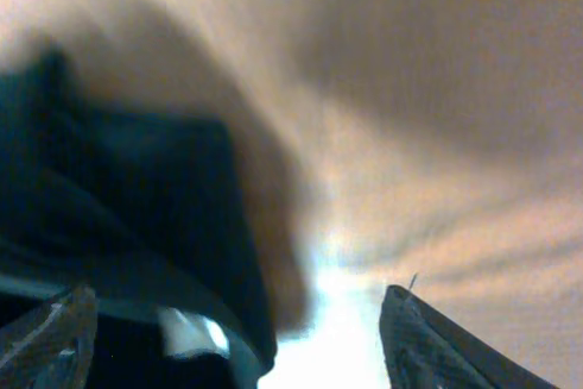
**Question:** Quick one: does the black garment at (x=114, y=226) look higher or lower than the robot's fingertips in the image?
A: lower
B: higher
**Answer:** B: higher

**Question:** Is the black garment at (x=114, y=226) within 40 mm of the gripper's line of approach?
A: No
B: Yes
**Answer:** A: No

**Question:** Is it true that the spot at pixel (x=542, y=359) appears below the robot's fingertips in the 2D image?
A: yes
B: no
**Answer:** A: yes

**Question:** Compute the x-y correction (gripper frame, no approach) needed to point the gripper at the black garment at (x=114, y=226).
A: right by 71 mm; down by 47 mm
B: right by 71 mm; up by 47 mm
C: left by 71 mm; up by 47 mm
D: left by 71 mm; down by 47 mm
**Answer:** D: left by 71 mm; down by 47 mm

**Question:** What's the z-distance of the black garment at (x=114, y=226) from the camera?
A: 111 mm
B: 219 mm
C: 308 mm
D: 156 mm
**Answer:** B: 219 mm

